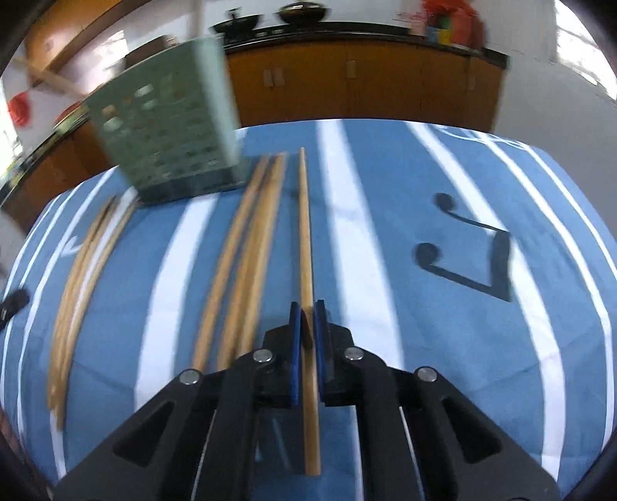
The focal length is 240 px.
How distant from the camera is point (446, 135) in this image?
27.0 centimetres

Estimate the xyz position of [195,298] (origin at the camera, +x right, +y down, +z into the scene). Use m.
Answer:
(-0.074, 0.031, 0.142)

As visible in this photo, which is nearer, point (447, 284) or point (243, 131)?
point (447, 284)

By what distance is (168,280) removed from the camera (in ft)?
0.500

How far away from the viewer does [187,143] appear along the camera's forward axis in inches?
6.59

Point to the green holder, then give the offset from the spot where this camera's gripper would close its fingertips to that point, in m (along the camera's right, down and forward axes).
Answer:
[170,143], offset (-0.119, -0.130, 0.034)

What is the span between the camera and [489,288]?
0.417 feet

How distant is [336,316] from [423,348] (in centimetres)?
5.3

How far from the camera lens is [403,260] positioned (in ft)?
0.485

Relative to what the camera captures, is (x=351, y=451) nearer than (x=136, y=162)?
Yes

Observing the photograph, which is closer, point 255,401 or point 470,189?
point 255,401

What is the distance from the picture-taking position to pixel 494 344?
103 millimetres

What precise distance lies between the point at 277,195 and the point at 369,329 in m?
0.130

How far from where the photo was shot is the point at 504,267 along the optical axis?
135 mm

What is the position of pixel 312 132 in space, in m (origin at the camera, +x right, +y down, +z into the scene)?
(0.007, -0.150, 0.272)

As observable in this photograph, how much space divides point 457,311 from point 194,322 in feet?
0.536

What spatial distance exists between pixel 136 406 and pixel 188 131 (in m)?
0.206

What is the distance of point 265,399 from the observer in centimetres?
6.0
